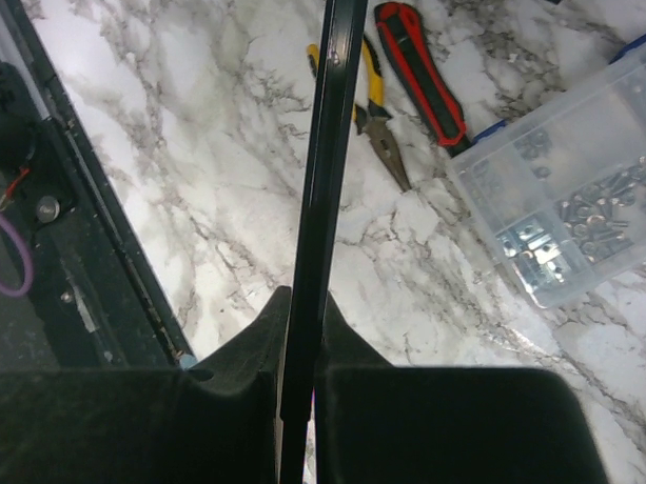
[request] Let me check the distance from the red-and-black knife at (419,67) to the spot at pixel (315,304). Report lengths in cm.
[reply] 31.7 centimeters
[request] Need the farther of the red-and-black knife at (419,67) and the spot at pixel (315,304) from the camera.
[reply] the red-and-black knife at (419,67)
[request] how far past the spot at pixel (618,389) is the spot at pixel (230,24), depth-wise
Report lengths in cm.
[reply] 9.2 centimeters
[request] I'd like the distance from the camera to the spot at pixel (393,256). Report lengths in cm.
[reply] 37.3 centimeters
